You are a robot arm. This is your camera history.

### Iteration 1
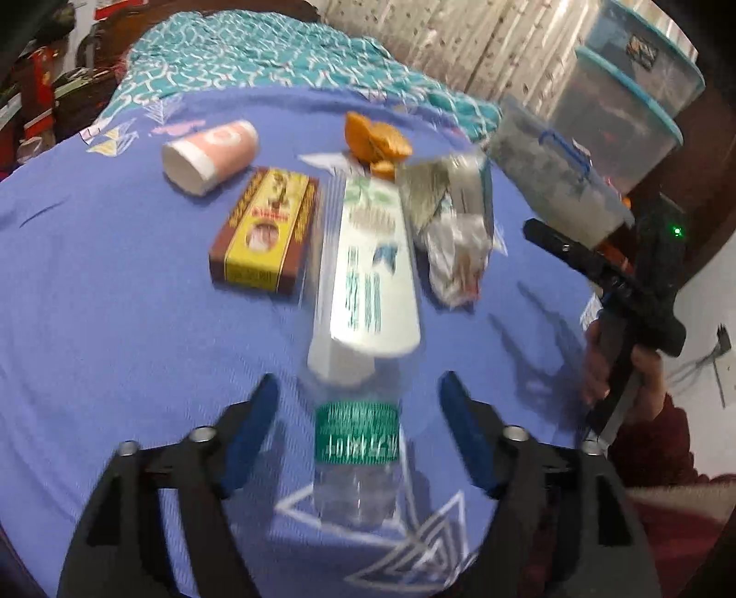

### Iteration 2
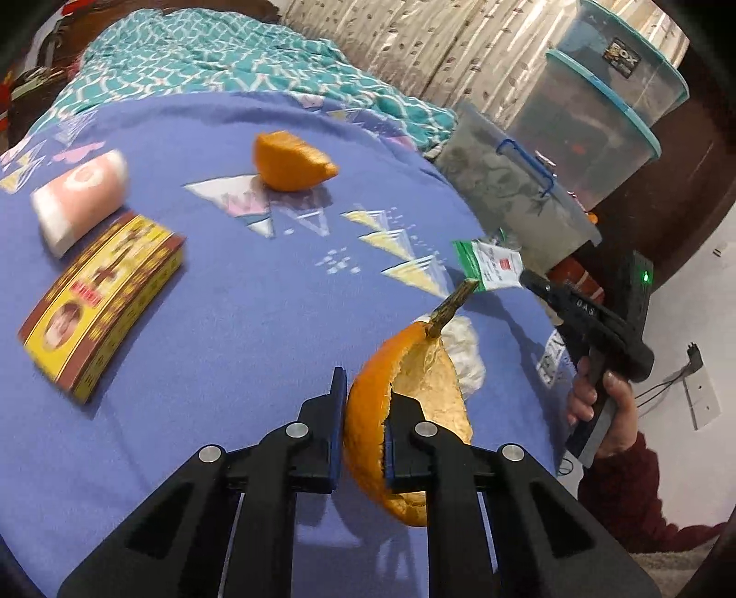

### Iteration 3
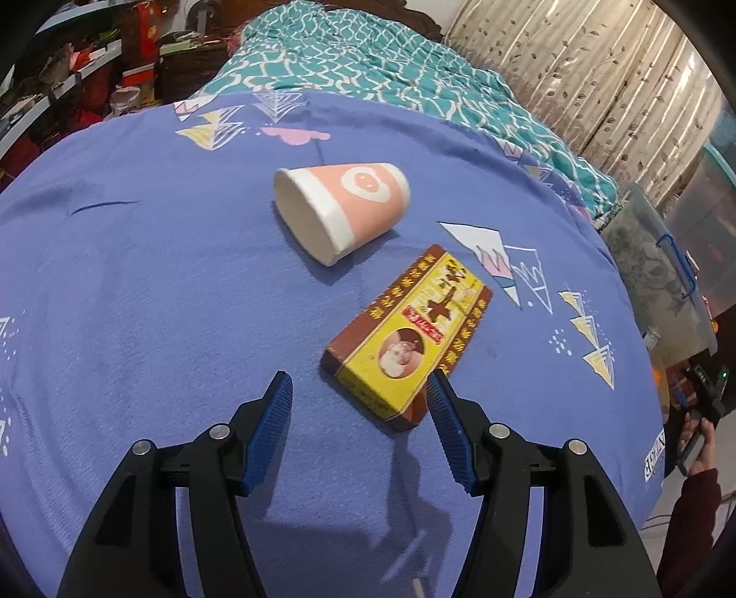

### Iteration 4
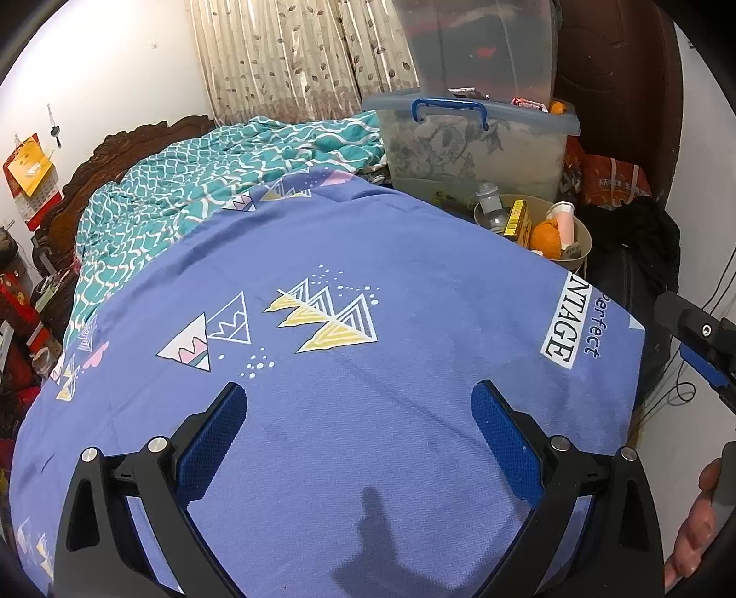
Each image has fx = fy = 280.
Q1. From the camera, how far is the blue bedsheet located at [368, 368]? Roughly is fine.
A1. Depth: 24 cm.

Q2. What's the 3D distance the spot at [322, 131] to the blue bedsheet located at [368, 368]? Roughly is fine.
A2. Around 89 cm, point to point.

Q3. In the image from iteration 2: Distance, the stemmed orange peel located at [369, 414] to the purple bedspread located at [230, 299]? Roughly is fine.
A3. It comes to 13 cm.

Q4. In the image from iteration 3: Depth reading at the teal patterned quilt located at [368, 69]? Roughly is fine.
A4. The camera is 67 cm from the teal patterned quilt located at [368, 69].

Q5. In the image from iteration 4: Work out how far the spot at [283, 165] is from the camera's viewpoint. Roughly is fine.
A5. 76 cm from the camera.

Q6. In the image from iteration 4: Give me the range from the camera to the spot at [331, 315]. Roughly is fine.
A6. It's 30 cm away.

